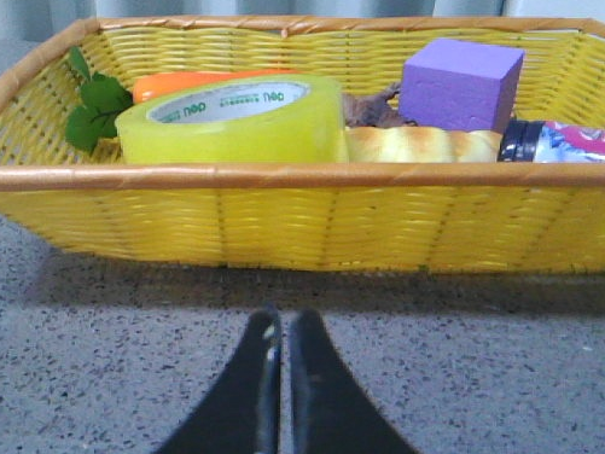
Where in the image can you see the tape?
[236,118]

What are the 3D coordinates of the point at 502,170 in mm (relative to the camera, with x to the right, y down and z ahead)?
(72, -20, 214)

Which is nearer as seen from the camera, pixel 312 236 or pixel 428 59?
pixel 312 236

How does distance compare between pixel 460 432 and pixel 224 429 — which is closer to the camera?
pixel 224 429

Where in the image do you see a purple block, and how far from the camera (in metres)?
(461,80), 0.358 metres

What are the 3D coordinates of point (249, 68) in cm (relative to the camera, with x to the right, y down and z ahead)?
(-4.1, -12.3, 45.2)

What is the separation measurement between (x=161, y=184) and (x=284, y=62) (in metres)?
0.270

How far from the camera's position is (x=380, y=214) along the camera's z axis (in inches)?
9.21

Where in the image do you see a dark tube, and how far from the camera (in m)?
(586, 141), 0.292 m

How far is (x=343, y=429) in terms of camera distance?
0.251ft

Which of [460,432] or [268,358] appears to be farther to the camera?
[460,432]

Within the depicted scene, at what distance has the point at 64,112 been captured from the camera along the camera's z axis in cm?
34.1

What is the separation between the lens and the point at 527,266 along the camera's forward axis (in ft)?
0.884

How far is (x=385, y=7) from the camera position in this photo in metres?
0.625

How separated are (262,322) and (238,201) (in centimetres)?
12.2

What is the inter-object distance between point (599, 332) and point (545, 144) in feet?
0.319

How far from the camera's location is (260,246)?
0.253m

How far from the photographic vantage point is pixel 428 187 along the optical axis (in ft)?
0.727

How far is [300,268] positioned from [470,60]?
194 millimetres

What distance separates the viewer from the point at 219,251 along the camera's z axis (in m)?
0.257
